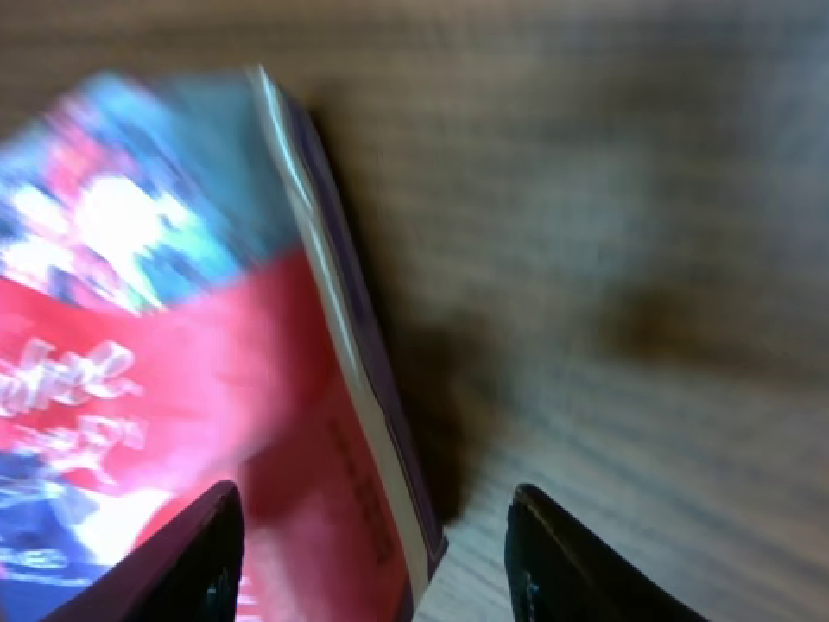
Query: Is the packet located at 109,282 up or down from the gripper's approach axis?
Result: Up.
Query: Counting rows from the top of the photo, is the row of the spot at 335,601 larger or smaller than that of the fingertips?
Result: Larger.
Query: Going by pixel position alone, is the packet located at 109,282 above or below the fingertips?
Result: Above.
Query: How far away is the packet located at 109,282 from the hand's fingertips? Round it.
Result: 6 centimetres.
